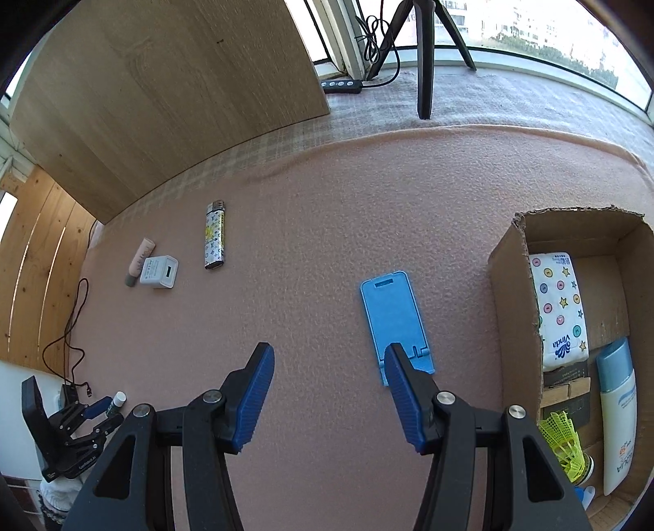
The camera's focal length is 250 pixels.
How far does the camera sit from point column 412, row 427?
7.0 centimeters or so.
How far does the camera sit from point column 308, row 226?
22.1 centimeters or so.
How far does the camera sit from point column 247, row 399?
7.8 centimeters or so.
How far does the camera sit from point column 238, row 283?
22.5 centimeters or so.
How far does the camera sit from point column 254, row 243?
23.3 centimeters or so.
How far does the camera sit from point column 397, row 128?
23.1 centimeters or so.
